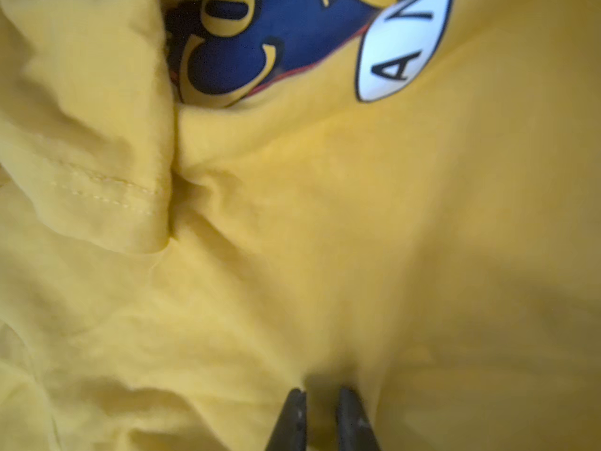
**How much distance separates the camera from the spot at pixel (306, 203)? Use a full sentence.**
Seen from the camera, the spot at pixel (306, 203) lies at a depth of 4.0 in.

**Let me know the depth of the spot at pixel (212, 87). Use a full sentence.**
The range from the camera to the spot at pixel (212, 87) is 4.4 in.

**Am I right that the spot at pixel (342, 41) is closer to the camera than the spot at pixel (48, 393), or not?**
yes

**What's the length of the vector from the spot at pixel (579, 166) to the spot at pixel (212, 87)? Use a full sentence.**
A string stretched from the spot at pixel (579, 166) to the spot at pixel (212, 87) would measure 4.3 in.

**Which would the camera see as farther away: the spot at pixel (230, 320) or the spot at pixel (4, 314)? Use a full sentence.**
Given the spot at pixel (230, 320) and the spot at pixel (4, 314), the farther one from the lens is the spot at pixel (4, 314).

